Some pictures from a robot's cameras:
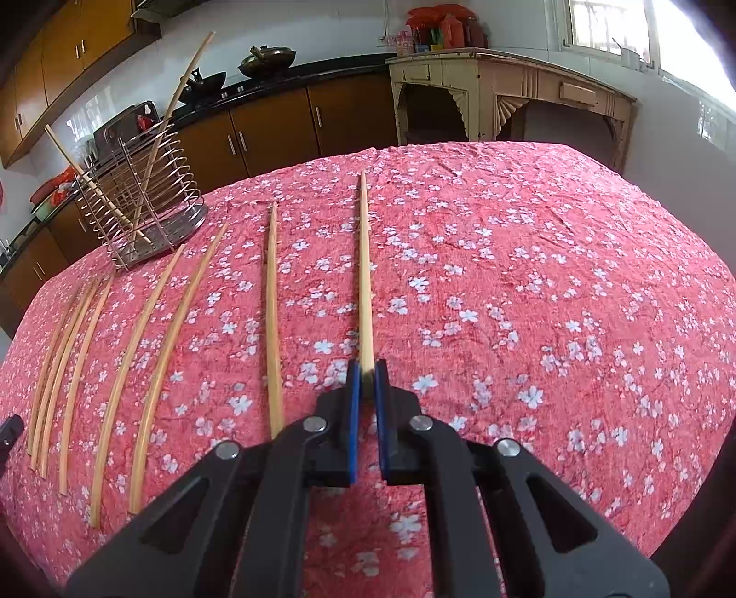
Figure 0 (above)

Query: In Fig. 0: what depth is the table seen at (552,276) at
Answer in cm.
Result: 16.1 centimetres
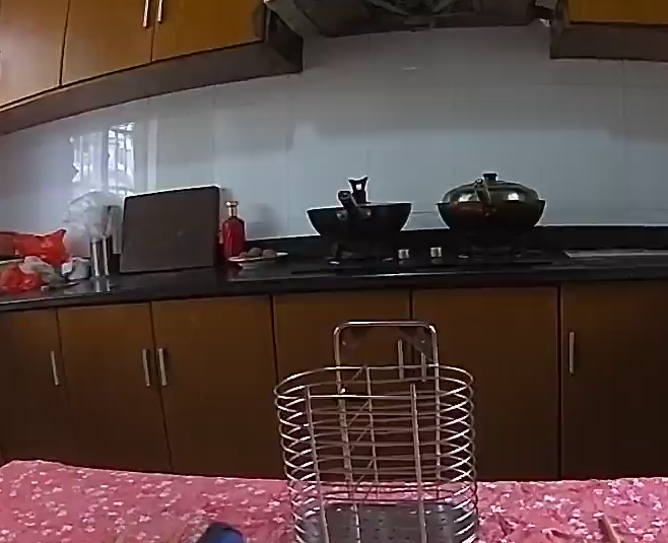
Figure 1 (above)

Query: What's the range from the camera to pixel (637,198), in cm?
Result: 193.7 centimetres
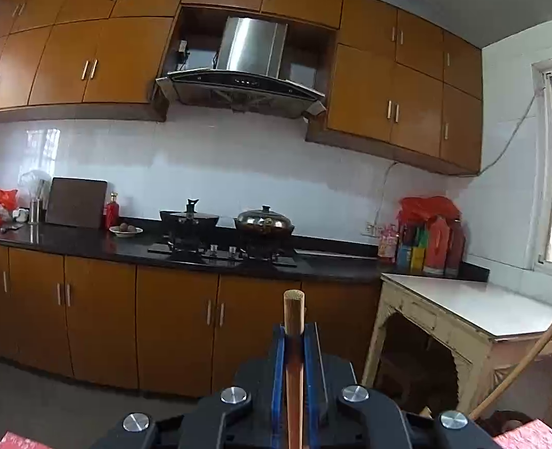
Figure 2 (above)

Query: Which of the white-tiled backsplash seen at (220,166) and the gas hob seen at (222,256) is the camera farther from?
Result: The white-tiled backsplash
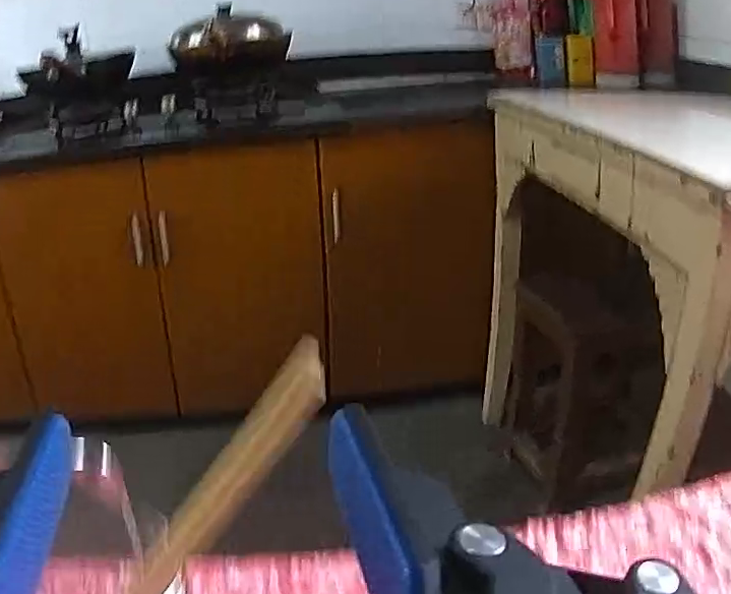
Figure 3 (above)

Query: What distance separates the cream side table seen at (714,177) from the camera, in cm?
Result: 61.4 centimetres
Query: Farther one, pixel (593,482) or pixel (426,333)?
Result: Pixel (426,333)
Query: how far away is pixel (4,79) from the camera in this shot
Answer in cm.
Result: 156.5 centimetres
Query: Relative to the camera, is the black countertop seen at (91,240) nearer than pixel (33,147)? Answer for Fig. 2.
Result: Yep
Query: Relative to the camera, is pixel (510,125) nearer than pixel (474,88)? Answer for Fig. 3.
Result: Yep
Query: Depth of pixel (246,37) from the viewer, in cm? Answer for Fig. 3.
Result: 134.9 centimetres
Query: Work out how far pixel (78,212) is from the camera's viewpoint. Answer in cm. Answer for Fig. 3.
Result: 124.1 centimetres
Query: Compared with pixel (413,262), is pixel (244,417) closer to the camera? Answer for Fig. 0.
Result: Yep
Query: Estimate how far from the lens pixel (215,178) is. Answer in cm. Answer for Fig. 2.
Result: 187.1 centimetres
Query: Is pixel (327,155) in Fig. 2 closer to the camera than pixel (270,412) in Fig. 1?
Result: Nope
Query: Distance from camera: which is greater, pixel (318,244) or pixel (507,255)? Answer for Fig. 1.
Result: Pixel (318,244)
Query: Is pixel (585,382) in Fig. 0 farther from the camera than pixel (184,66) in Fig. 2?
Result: Nope
